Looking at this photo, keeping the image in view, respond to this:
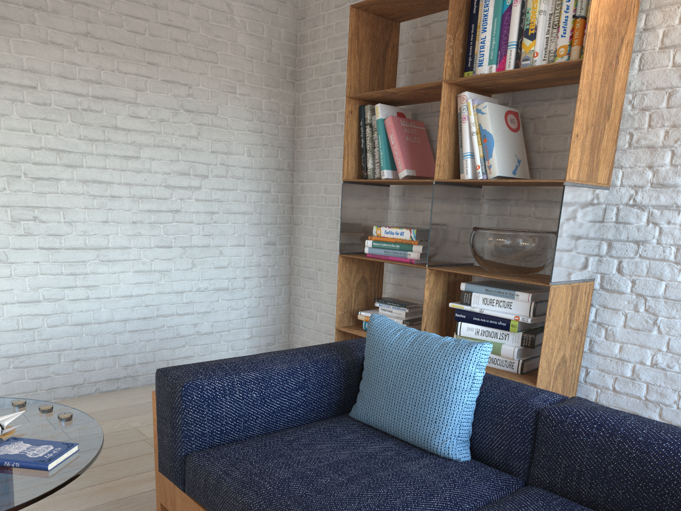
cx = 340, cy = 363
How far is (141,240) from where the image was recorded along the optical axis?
3545mm

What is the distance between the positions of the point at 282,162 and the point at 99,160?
126 centimetres

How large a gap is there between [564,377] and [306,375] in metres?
1.19

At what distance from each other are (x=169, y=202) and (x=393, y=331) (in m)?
2.16

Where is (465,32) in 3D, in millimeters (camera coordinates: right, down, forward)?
(558, -1482, 2594)

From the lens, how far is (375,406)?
2.07 m

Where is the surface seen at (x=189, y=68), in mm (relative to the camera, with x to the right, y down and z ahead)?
(-911, -1778, 3492)

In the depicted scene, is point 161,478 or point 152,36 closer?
point 161,478

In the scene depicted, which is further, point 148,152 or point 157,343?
point 157,343

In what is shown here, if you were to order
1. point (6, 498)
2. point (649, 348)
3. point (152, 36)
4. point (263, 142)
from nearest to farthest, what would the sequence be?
point (6, 498) → point (649, 348) → point (152, 36) → point (263, 142)

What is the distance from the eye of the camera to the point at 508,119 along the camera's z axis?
8.57ft

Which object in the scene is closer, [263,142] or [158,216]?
[158,216]

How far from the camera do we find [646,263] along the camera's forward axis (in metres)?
2.43

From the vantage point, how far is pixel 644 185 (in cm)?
239

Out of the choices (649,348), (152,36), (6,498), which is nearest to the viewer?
(6,498)

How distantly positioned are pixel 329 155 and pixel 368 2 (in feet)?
3.52

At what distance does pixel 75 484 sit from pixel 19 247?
4.73 feet

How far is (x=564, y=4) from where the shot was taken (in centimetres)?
220

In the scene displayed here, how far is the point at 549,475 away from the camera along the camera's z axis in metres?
1.77

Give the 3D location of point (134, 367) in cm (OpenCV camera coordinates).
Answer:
(-131, 3, 370)

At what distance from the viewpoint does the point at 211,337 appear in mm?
4015

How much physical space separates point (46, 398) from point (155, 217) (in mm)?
1260

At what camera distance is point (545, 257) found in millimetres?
2530
